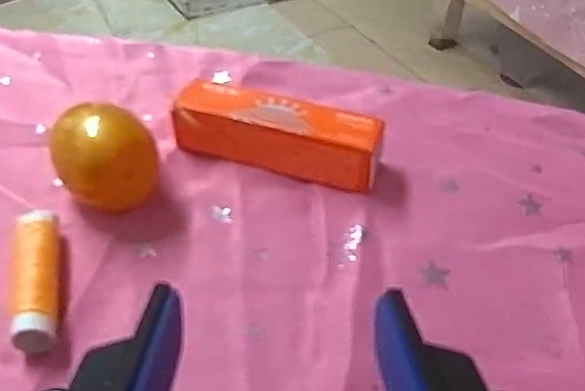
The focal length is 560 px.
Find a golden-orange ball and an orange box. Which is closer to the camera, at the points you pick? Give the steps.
Golden-orange ball: at (105, 152), depth ≈ 20.4 cm
Orange box: at (285, 135), depth ≈ 23.2 cm
Compare the depths: 20.4 < 23.2
Closer: golden-orange ball
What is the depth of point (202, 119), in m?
0.241
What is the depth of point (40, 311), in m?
0.172
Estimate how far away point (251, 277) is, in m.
0.203
